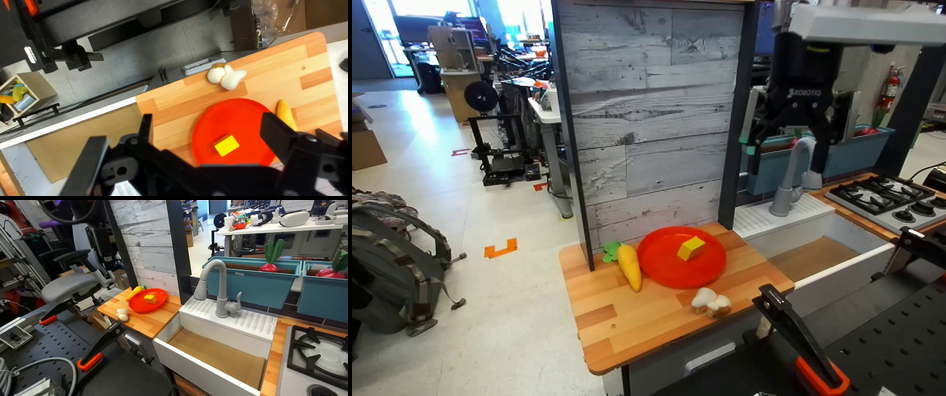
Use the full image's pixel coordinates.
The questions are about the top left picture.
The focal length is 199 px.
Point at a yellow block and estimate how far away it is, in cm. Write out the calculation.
Location: (227, 144)
Opposite edges: (217, 151), (235, 140)
Span in pixels = √((235 - 217)² + (151 - 140)²) = 21 px
Physical span ≈ 4.6 cm
Depth = focal length × physical span / span in pixels = 199 × 4.6 / 21 = 43.6 cm
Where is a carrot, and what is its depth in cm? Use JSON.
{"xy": [286, 114], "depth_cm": 41.8}
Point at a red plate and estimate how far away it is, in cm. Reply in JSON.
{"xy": [239, 114], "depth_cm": 43.2}
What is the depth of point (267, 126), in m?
0.153
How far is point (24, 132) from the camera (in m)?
0.483
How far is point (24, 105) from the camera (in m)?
0.884
